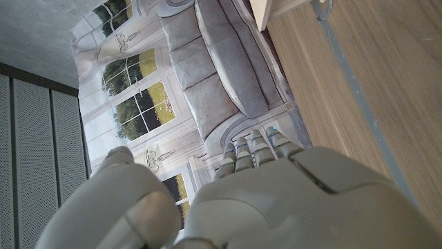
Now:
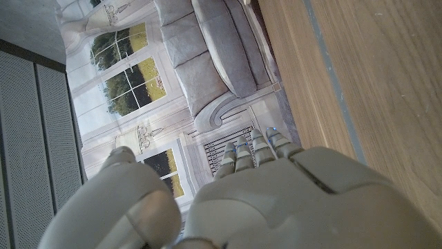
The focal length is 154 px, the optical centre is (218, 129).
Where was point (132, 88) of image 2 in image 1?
[141, 113]
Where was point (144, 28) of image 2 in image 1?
[153, 54]
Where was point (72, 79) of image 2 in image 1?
[84, 105]
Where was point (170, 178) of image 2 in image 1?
[181, 206]
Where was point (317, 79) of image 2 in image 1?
[340, 102]
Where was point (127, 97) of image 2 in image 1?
[136, 121]
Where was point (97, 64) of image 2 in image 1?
[107, 90]
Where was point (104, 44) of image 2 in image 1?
[115, 71]
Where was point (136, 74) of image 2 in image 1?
[145, 98]
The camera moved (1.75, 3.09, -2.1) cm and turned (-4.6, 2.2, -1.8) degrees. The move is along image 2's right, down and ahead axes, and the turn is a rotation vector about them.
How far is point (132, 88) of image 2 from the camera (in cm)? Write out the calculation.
In image 1: (141, 113)
Lens distortion: small
With the camera's turn undone = (141, 113) rotated by (4.6, -2.2, 1.8) degrees = (133, 97)
Disparity in y = 97 − 88 = 9 px, too small to triangulate
Estimated depth ≈ 62.3 cm
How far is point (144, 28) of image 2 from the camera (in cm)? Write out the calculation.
In image 1: (153, 54)
Lens distortion: small, but non-square pixels can throw off triangulation
Estimated depth ≈ 64.3 cm
